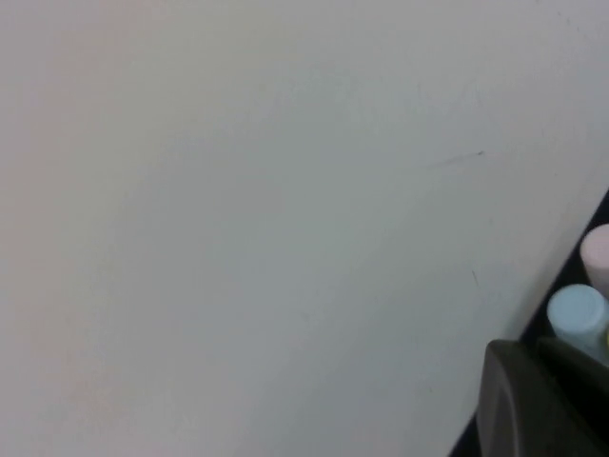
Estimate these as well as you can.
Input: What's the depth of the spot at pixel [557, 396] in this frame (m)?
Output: ~0.092 m.
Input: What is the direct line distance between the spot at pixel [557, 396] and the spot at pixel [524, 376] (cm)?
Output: ~0.6 cm.
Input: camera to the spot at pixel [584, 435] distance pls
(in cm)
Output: ~8.2 cm.
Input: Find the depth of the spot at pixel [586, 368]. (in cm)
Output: ~10.1 cm.
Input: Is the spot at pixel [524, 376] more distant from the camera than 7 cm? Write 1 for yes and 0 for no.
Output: 1
